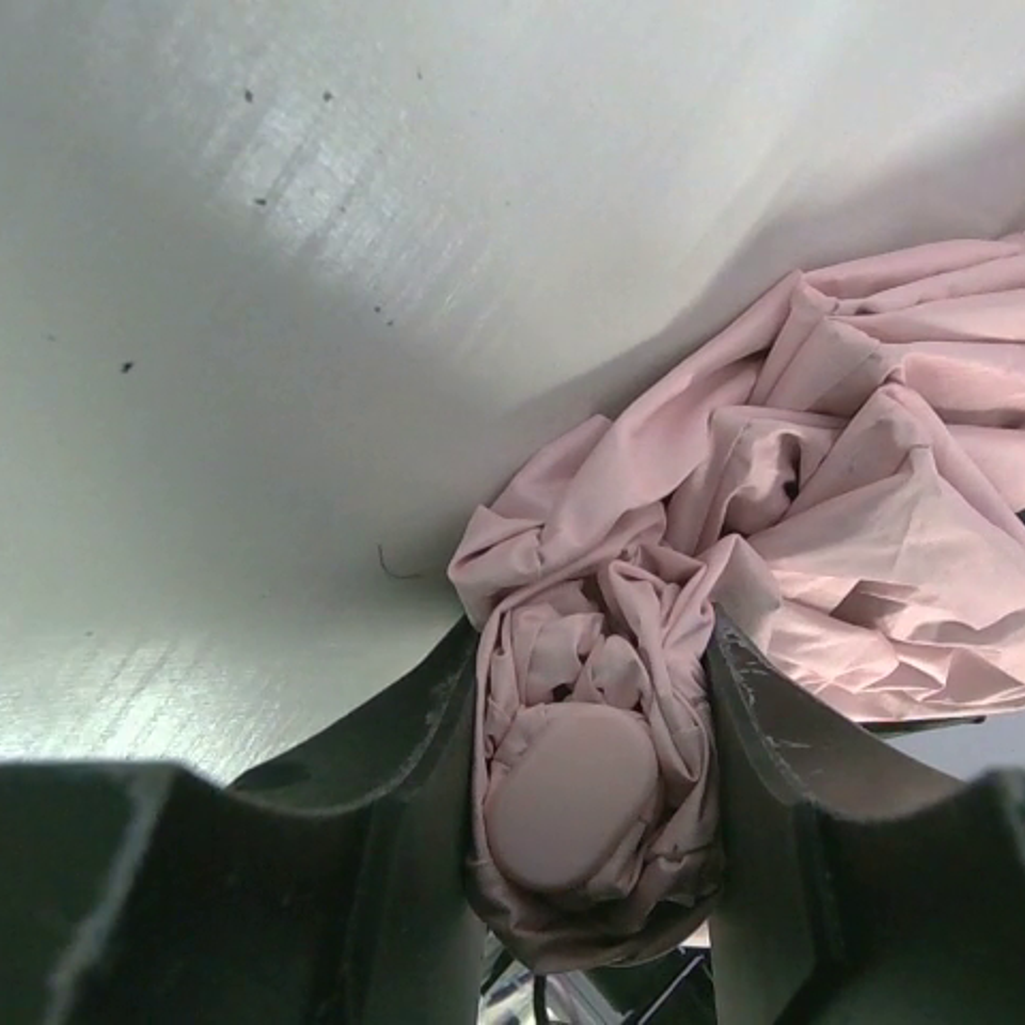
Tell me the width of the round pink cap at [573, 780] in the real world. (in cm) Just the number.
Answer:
1.6
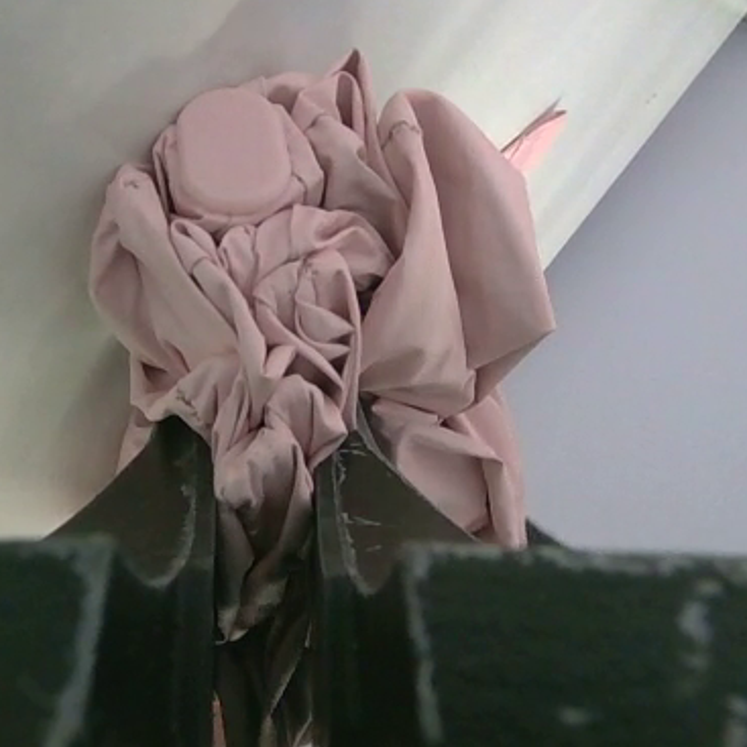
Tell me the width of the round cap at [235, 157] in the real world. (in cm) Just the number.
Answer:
1.7
